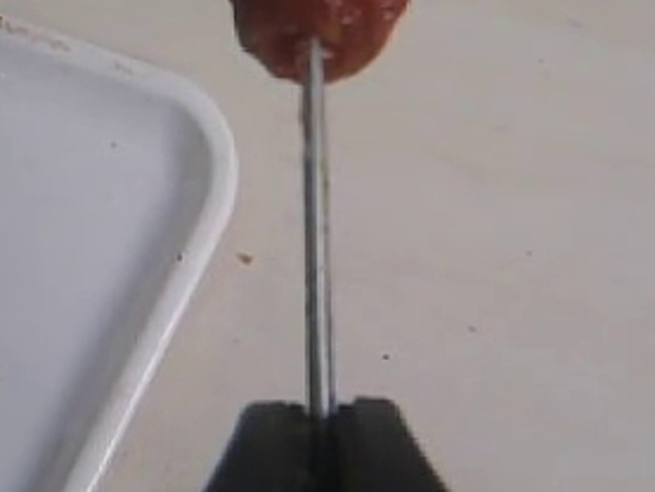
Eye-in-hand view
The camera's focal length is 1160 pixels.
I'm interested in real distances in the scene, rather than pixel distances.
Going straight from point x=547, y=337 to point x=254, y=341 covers seven centimetres.
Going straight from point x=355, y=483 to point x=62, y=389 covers nineteen centimetres.
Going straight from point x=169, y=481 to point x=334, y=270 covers six centimetres.
